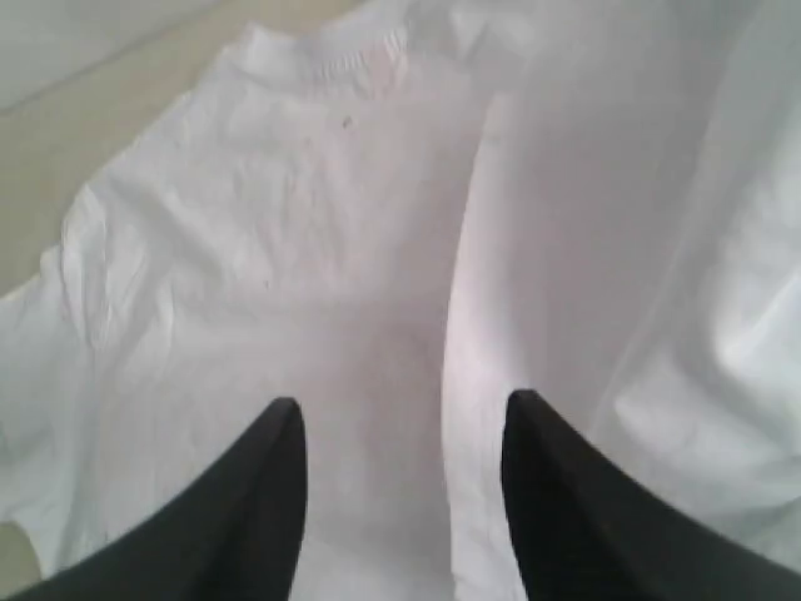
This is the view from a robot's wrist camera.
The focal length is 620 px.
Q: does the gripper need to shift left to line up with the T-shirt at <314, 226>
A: yep
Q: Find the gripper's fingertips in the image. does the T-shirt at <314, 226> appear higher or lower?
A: higher
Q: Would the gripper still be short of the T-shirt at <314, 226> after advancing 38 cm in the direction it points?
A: nope
